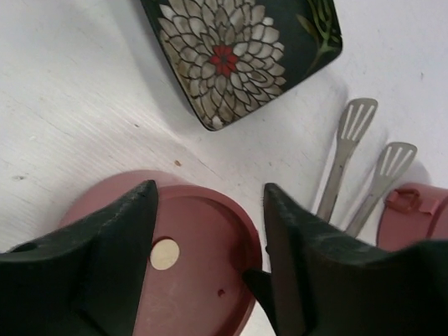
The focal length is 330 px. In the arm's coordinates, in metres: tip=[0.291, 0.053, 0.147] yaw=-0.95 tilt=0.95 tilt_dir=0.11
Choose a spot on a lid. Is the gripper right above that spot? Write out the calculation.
Lid: pixel (196, 303)
Going straight down, the gripper lands at: (119, 160)
Offset right in the image: about 0.036 m
Offset up in the image: about -0.103 m
Image right, in the arm's axes = (cos(yaw), sin(yaw)) = (cos(-0.95), sin(-0.95)) = (0.582, -0.813)
Image up, in the arm's axes = (-sin(yaw), cos(yaw)) = (0.813, 0.582)
Move = offset right * image right + offset up * image up = 0.036 * (0.582, -0.813) + (-0.103) * (0.813, 0.582) = (-0.063, -0.089) m
Goal = tip + move = (0.291, 0.053) + (-0.063, -0.089) = (0.228, -0.036) m
Length of the move = sqrt((-0.063)^2 + (-0.089)^2) = 0.109 m
Lined up (within 0.02 m)? 0.109 >= 0.02, so no
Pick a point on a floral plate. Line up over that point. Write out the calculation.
Floral plate: pixel (242, 18)
Going straight down, the gripper lands at: (119, 160)
Offset right in the image: about 0.109 m
Offset up in the image: about 0.122 m
Image right, in the arm's axes = (cos(yaw), sin(yaw)) = (cos(-0.95), sin(-0.95)) = (0.582, -0.813)
Image up, in the arm's axes = (-sin(yaw), cos(yaw)) = (0.813, 0.582)
Move = offset right * image right + offset up * image up = 0.109 * (0.582, -0.813) + 0.122 * (0.813, 0.582) = (0.163, -0.018) m
Goal = tip + move = (0.291, 0.053) + (0.163, -0.018) = (0.454, 0.035) m
Length of the move = sqrt(0.163^2 + (-0.018)^2) = 0.164 m
Lined up already (within 0.02 m)? 0.164 >= 0.02, so no
